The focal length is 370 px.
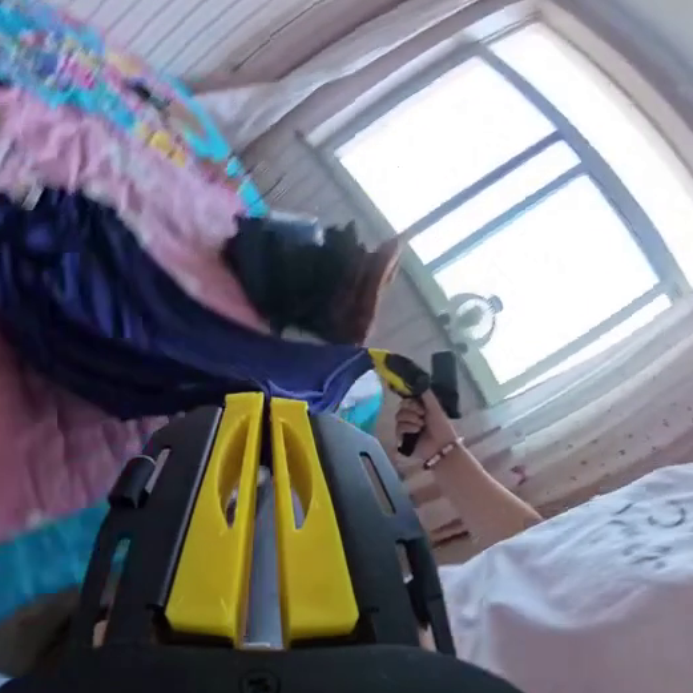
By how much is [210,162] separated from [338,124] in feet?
4.54

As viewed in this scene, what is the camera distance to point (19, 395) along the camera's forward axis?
28.6 centimetres

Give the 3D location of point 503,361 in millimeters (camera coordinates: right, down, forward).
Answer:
(930, 68, 2137)

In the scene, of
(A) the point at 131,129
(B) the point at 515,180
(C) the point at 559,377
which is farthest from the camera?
(B) the point at 515,180

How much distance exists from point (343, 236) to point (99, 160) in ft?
2.15

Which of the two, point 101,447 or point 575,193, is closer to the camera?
point 101,447

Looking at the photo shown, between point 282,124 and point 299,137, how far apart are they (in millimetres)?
179

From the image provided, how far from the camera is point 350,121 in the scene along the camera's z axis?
2.41 m

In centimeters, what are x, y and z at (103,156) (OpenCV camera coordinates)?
(-52.6, -45.6, 67.7)

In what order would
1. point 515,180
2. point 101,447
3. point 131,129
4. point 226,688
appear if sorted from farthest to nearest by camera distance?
point 515,180 > point 131,129 > point 101,447 > point 226,688

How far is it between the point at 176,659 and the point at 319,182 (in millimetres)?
2500

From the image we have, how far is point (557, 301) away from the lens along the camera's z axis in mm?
2048

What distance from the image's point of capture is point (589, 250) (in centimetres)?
198.5

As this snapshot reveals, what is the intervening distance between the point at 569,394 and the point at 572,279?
73.5cm

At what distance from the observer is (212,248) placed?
3.033ft

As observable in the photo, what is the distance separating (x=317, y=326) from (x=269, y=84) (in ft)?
6.60

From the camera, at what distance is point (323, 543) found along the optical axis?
0.230 feet

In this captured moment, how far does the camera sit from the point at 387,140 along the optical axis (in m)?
2.40

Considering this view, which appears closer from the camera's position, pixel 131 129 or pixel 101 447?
pixel 101 447

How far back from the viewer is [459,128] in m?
2.25

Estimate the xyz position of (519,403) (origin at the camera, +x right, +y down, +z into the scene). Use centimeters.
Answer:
(88.4, 26.5, 180.0)

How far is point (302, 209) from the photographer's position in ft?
7.57
